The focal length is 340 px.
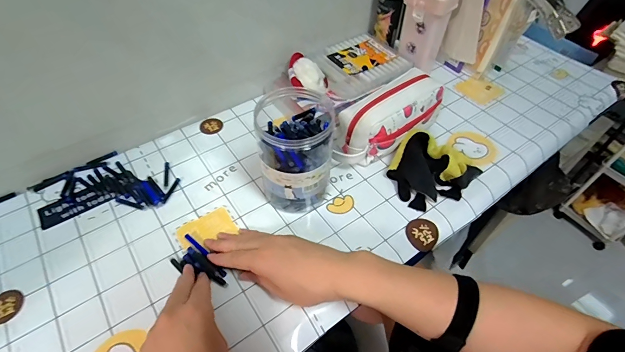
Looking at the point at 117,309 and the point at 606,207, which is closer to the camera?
the point at 117,309

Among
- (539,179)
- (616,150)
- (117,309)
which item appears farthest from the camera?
(616,150)

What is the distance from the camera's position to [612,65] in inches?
42.51

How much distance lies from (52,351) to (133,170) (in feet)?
0.86

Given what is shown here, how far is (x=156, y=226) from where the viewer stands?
47.9cm

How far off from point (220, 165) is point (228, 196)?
2.48 inches

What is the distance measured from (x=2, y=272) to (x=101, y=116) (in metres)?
0.25

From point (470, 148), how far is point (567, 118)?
231mm

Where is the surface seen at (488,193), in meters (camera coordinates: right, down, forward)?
(0.278, 0.027, 0.537)

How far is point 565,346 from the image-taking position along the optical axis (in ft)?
1.07

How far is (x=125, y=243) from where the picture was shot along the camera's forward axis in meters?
0.46

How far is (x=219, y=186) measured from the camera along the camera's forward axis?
0.53 meters

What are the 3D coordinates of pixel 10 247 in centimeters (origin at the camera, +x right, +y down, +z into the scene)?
(-40.8, 9.6, 45.8)

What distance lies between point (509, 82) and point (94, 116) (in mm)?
785

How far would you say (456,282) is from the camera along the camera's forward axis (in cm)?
36.1

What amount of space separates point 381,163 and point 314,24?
0.30 metres

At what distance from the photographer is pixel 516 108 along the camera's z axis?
0.66m

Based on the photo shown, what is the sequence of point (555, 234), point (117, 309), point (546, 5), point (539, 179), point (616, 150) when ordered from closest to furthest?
point (117, 309) → point (546, 5) → point (539, 179) → point (616, 150) → point (555, 234)

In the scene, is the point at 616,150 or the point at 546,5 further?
the point at 616,150

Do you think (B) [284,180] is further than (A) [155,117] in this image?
No

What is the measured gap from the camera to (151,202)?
1.633ft

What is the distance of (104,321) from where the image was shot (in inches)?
15.62

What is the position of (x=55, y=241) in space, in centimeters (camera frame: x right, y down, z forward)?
(-35.1, 9.0, 46.4)
